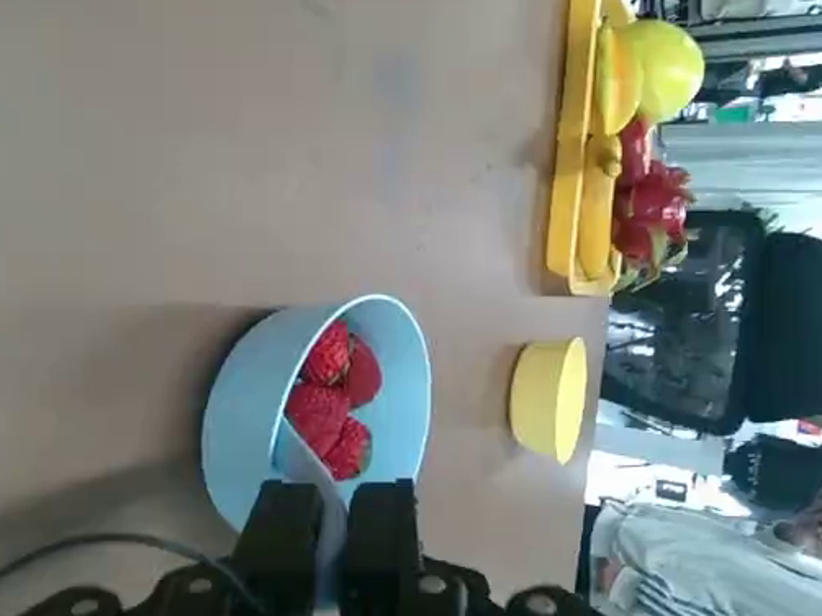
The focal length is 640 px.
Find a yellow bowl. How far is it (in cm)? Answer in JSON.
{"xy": [549, 379], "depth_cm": 54.9}
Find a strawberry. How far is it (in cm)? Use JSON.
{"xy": [325, 366], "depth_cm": 25.9}
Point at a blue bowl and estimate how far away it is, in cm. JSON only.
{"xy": [251, 444], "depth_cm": 21.3}
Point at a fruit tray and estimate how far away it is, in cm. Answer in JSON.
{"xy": [582, 197], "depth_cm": 65.2}
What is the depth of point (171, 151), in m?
0.220
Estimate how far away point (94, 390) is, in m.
0.204
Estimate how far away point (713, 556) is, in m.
1.377
